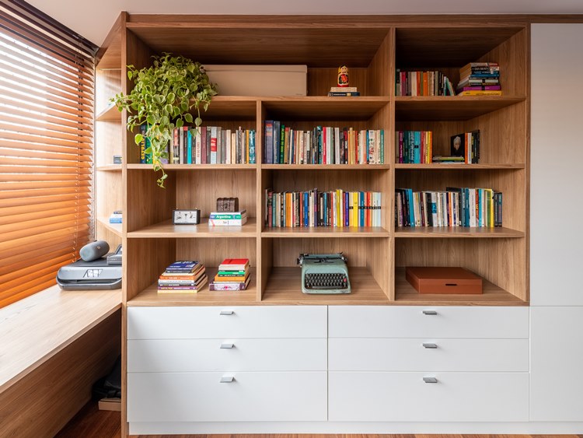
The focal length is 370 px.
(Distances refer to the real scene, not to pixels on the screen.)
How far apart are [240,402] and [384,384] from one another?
0.76 m

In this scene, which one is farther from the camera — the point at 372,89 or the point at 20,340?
the point at 372,89

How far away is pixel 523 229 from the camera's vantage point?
1920 mm

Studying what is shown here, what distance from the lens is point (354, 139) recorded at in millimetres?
2098

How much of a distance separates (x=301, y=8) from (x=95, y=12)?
1085 millimetres

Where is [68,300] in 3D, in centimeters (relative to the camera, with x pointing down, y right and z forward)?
(44, -121, 197)

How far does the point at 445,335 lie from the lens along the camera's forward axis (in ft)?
6.31

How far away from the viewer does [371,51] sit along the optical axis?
2.17 m

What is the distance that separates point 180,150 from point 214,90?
375 millimetres

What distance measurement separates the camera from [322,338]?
193 centimetres

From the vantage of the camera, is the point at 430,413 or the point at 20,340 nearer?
the point at 20,340

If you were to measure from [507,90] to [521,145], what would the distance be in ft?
1.10

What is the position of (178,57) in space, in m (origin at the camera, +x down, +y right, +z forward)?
(-0.91, -0.64, 2.06)

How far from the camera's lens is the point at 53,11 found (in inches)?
76.4

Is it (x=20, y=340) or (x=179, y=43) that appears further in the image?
(x=179, y=43)

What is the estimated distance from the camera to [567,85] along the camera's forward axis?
189 centimetres

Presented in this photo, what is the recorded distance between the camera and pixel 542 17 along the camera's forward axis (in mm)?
1881

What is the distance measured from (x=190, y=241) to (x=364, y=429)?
61.3 inches

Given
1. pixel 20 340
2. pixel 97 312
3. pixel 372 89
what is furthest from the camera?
pixel 372 89

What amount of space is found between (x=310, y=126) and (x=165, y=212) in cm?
111

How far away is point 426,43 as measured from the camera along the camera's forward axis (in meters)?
2.05

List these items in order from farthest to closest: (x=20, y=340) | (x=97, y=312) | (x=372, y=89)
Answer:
(x=372, y=89) → (x=97, y=312) → (x=20, y=340)

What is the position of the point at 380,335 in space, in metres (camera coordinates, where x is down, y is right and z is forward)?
(0.61, 0.47, 1.92)
